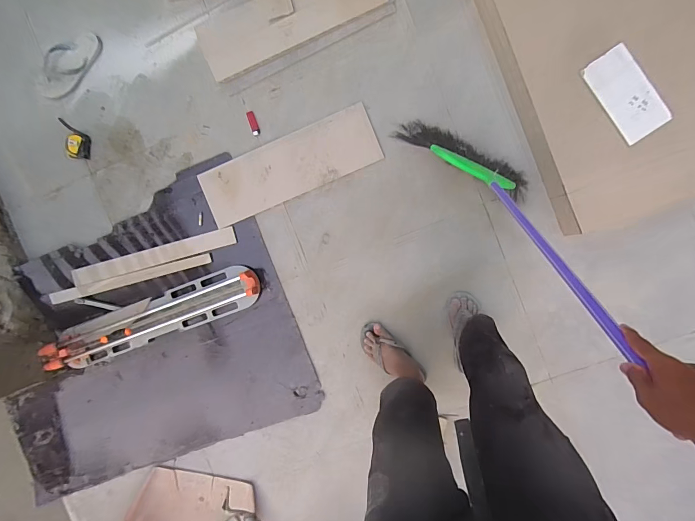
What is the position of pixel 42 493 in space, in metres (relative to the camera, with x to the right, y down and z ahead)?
(-1.056, 0.806, 1.226)

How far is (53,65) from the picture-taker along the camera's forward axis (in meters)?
1.18

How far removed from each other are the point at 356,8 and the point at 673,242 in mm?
1183

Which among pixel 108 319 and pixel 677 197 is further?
pixel 108 319

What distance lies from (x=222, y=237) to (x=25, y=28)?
38.14 inches

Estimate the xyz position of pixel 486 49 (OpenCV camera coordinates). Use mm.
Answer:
(406, -617, 1032)

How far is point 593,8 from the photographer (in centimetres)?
101.4

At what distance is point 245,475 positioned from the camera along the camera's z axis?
1200 mm

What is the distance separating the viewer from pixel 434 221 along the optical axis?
3.632 ft

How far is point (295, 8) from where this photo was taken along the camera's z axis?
44.05 inches

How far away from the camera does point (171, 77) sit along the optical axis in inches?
45.55

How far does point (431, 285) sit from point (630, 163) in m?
0.65

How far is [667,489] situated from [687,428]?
1.14 metres

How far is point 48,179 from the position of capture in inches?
49.30

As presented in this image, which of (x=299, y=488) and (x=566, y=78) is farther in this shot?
(x=299, y=488)

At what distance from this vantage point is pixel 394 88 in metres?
1.10

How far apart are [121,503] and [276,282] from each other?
0.99 m

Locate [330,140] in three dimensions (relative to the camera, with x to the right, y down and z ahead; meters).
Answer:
(-0.052, -0.376, 1.111)

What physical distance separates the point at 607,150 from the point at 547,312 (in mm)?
485

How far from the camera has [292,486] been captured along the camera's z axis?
1180 millimetres

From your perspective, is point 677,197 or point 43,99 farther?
point 43,99
